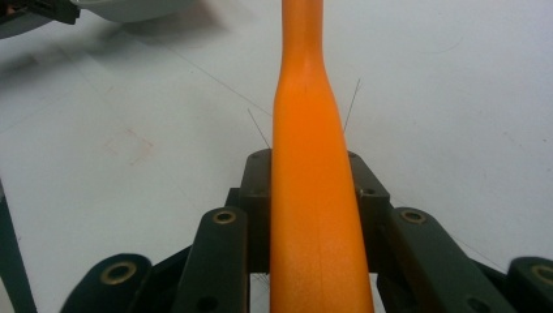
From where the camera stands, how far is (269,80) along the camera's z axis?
0.857 ft

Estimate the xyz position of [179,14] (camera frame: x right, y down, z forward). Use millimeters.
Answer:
(-127, -186, 371)

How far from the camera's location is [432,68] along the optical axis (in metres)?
0.235

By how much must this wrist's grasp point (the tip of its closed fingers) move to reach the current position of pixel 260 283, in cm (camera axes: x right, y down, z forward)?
(-1.8, 6.5, 4.6)

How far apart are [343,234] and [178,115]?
0.219m

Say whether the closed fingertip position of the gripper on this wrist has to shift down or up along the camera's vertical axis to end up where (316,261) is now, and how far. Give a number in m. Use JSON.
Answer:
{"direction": "down", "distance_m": 0.018}

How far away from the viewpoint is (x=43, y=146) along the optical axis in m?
0.260

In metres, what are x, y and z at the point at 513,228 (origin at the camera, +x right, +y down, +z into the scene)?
(0.129, 0.040, 0.153)

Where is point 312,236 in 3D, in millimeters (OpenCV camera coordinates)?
(9, 20, 69)

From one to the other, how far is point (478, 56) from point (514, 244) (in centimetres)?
16.1

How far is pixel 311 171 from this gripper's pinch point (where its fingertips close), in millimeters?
32

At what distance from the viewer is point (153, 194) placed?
0.206m

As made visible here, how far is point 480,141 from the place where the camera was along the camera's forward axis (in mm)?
187

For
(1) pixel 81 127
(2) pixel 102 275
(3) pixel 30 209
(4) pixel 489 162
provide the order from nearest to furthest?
(2) pixel 102 275 → (4) pixel 489 162 → (3) pixel 30 209 → (1) pixel 81 127

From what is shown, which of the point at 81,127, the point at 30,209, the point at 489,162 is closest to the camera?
the point at 489,162

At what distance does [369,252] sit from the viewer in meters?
0.078

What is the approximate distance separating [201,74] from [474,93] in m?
0.238

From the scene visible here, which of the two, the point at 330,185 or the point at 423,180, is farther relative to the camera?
the point at 423,180

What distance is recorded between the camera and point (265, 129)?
0.226m

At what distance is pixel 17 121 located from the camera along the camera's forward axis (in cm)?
29.0

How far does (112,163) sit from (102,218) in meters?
0.050

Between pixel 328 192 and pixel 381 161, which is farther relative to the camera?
pixel 381 161

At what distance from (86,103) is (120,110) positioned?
0.048 metres

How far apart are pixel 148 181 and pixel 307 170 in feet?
0.561

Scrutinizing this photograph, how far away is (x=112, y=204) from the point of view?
208mm

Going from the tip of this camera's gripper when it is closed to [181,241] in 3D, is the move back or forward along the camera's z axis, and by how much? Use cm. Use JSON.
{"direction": "forward", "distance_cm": 6.8}

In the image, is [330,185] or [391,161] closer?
[330,185]
